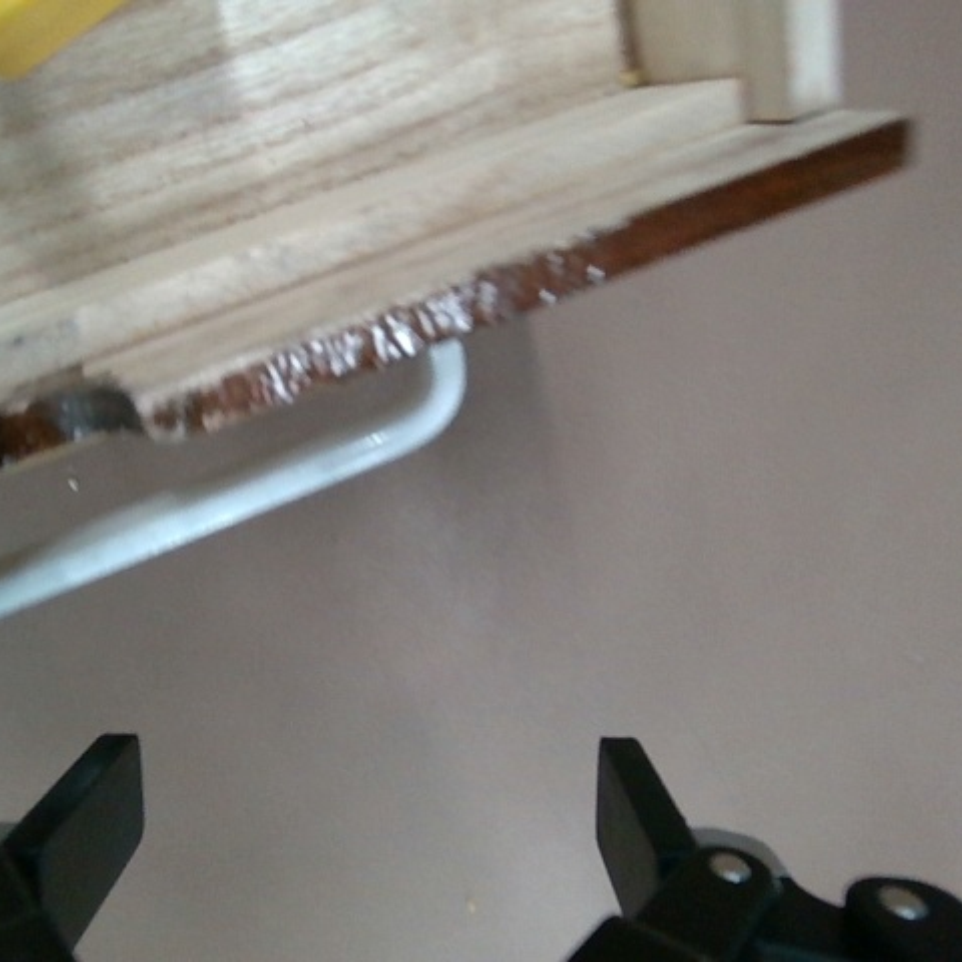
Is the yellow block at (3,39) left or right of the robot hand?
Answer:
Left, no doubt.
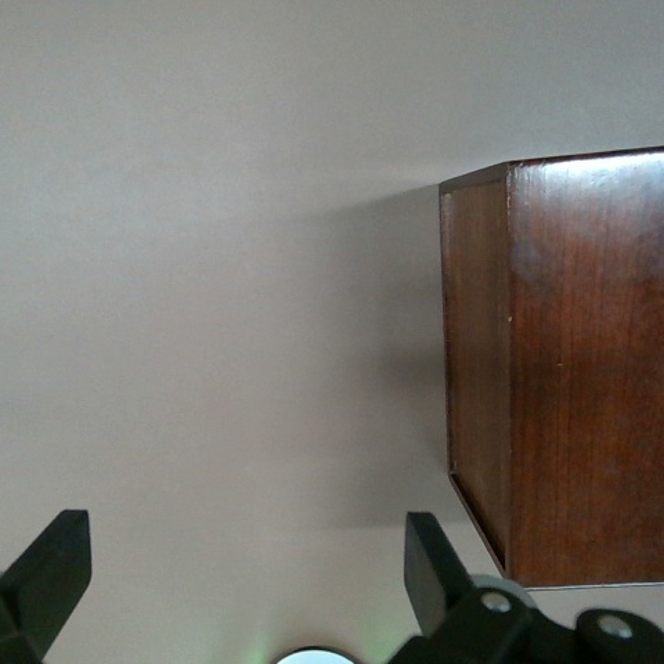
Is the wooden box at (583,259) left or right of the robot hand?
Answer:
Right, no doubt.
